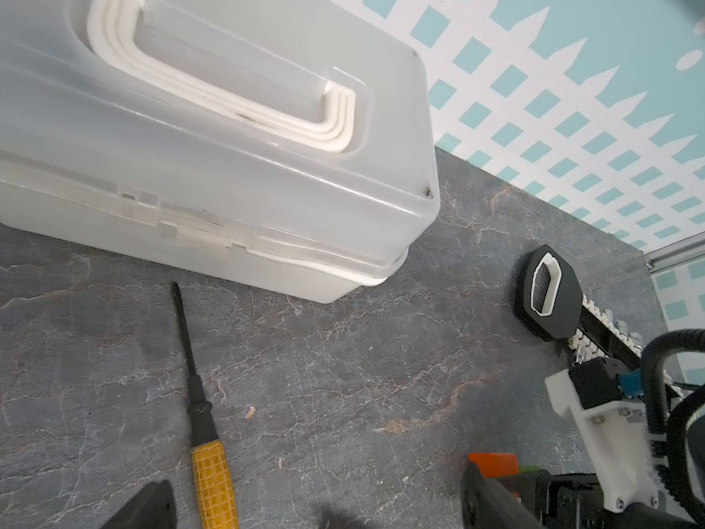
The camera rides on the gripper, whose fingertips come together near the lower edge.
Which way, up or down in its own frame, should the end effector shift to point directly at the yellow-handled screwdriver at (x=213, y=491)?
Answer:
down
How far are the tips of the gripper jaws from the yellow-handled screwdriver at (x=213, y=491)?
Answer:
143mm
